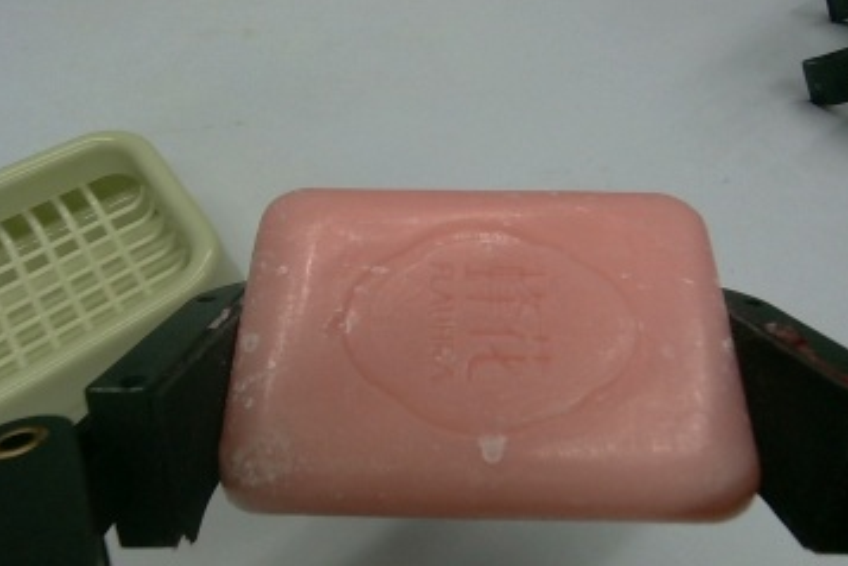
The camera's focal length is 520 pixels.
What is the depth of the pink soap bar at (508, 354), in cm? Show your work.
Real size ≈ 7.1 cm
Edges: (237, 350), (731, 358)
Apparent size = √((731 − 237)² + (358 − 350)²) = 494 px
Distance from the camera = focal length × real size ÷ apparent size = 520 × 7.1 ÷ 494 = 7.5 cm
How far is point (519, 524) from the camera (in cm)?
14.5
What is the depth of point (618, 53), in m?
0.265
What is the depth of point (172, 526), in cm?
6.5
